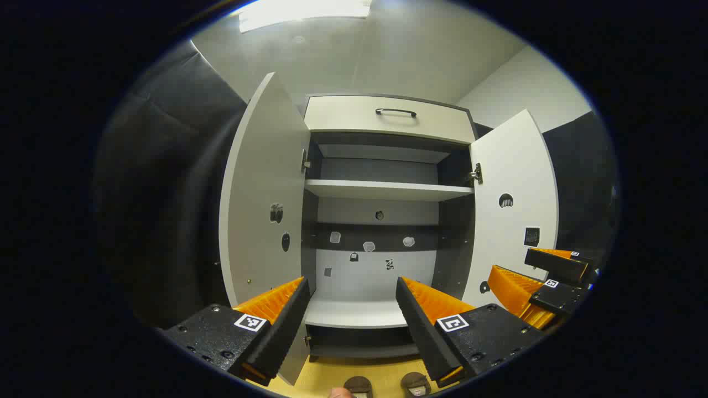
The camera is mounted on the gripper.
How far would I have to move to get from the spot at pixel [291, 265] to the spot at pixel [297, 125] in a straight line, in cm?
That's roughly 35.4 cm.
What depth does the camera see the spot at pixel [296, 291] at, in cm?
11.9 cm or so.
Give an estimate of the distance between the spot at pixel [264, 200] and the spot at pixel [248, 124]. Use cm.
~12.9 cm
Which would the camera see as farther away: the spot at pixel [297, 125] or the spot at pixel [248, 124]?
The spot at pixel [297, 125] is deeper.
